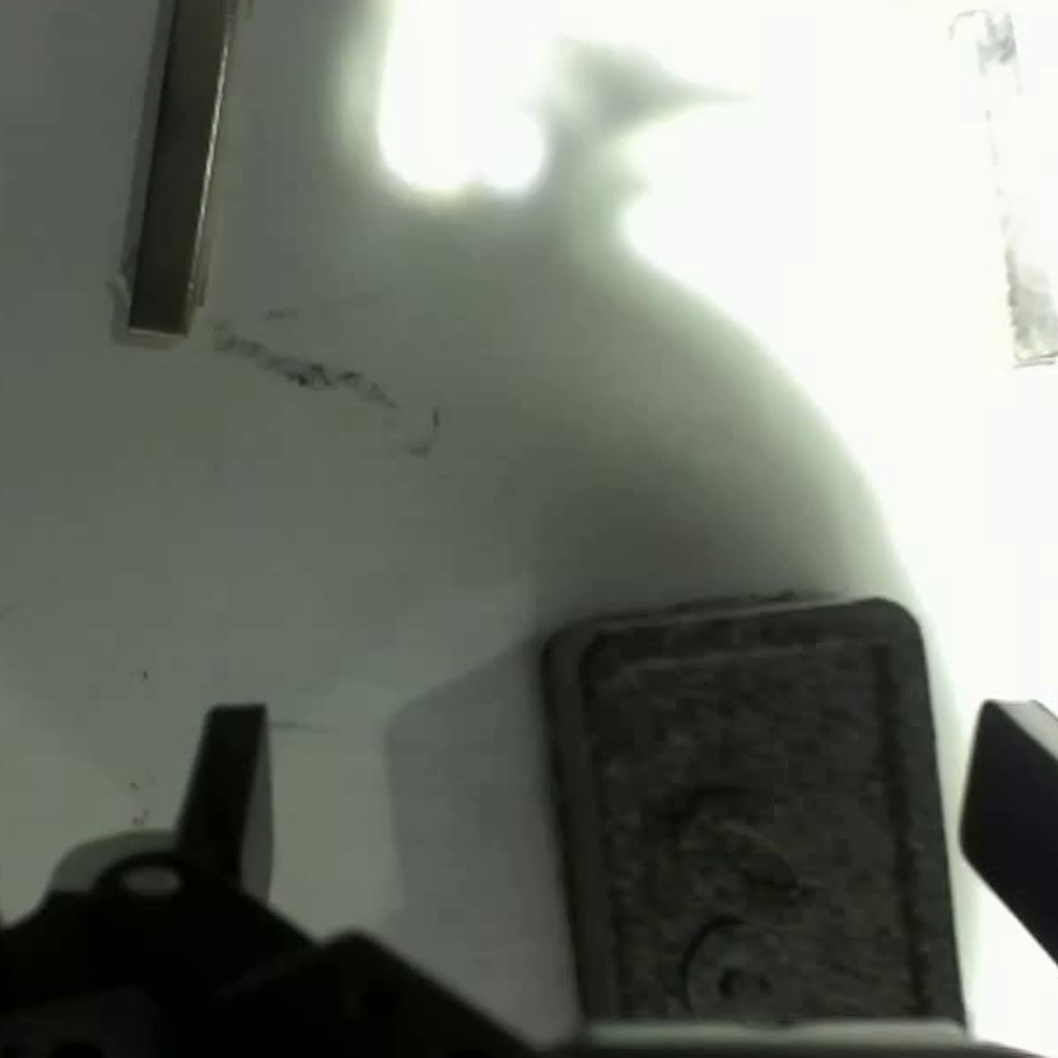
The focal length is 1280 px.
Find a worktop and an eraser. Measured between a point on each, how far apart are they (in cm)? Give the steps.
Worktop: at (65, 563), depth ≈ 20.7 cm
Eraser: at (755, 775), depth ≈ 17.6 cm
Difference across the image ≈ 10.7 cm
Depth difference = 20.7 - 17.6 = 3.1 cm
Total distance = √(difference across the image² + depth difference²) = √(10.7² + 3.1²) = 11.1 cm
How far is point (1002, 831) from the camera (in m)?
0.152
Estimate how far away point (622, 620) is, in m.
0.192
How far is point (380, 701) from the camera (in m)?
0.205
